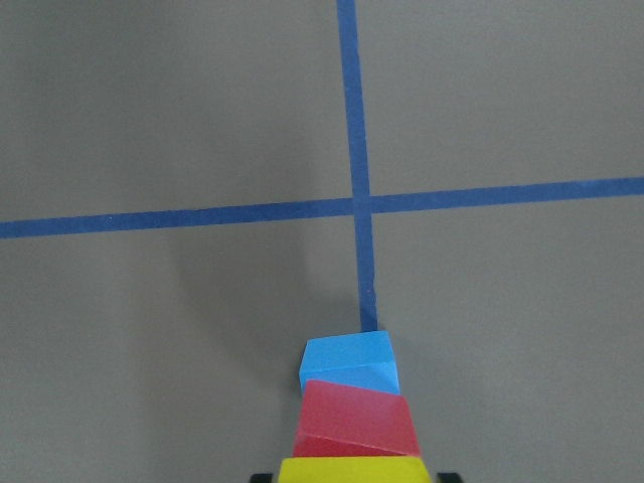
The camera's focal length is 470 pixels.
<question>Is the blue block at (349, 361) or the yellow block at (354, 469) the nearer one?</question>
<answer>The yellow block.</answer>
<question>Along the viewing direction, how far away is point (287, 209)?</question>
<answer>10.6 inches.</answer>
<question>What's the length of the vector from the tape crossing at (358, 206) to the yellow block at (354, 469)?</question>
<answer>5.8 inches.</answer>
